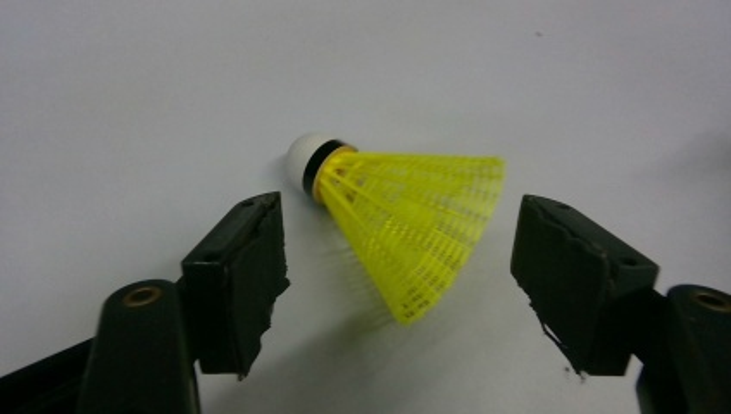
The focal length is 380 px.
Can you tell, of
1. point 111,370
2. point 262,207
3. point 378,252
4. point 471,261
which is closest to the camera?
point 111,370

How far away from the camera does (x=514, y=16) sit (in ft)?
0.782

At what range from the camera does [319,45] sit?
0.205m

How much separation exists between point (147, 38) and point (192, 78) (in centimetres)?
3.7

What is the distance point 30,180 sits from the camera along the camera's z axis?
151mm

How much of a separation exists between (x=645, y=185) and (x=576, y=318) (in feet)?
0.498

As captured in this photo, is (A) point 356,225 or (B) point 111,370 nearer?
(B) point 111,370

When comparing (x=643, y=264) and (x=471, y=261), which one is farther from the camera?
(x=471, y=261)

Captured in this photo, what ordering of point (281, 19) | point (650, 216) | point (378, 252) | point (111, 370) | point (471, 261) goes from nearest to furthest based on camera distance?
1. point (111, 370)
2. point (378, 252)
3. point (471, 261)
4. point (650, 216)
5. point (281, 19)

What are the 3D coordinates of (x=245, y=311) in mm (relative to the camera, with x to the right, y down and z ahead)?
(-25, 21, 77)

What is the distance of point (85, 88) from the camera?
0.174 metres

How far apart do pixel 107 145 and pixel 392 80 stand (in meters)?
0.139

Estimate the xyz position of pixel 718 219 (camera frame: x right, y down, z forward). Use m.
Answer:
(0.175, 0.006, 0.184)

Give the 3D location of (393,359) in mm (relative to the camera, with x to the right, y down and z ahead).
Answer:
(10, 56, 138)

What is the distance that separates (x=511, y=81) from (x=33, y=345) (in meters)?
0.243

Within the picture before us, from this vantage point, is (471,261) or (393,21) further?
(393,21)

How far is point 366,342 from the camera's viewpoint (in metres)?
0.139

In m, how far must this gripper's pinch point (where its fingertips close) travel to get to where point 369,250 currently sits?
0.021

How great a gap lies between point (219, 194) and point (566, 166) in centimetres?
16.7

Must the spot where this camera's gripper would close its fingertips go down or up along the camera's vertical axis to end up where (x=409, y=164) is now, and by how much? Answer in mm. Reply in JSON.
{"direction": "up", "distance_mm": 22}

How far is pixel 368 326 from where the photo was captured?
14.2 centimetres

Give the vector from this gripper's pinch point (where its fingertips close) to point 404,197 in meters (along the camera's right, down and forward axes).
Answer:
(0.003, -0.011, 0.013)

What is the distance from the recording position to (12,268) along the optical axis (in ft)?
0.445

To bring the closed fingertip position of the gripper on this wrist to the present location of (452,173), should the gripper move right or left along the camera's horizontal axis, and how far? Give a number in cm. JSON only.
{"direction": "right", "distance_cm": 1.9}

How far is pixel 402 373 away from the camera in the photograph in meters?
0.136

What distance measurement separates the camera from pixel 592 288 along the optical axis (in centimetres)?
7.3

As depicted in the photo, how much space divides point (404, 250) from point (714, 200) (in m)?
0.178
